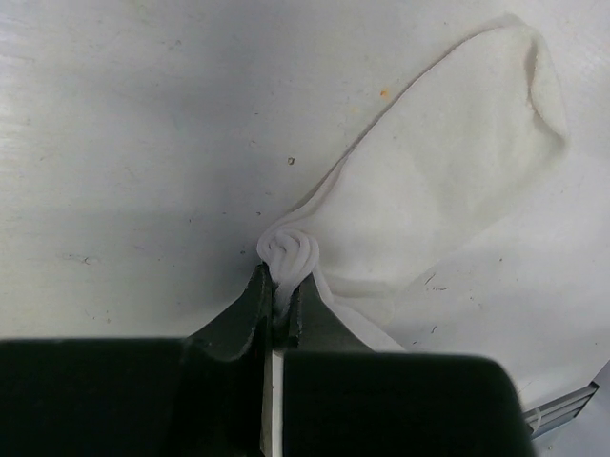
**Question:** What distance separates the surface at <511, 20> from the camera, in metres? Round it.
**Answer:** 0.15 metres

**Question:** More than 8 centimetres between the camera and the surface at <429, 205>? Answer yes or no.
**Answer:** yes

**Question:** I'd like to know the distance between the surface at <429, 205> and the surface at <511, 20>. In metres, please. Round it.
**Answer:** 0.08 metres

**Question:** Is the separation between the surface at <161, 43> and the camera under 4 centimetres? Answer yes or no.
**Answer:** no

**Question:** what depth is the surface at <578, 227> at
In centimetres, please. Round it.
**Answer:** 27 centimetres

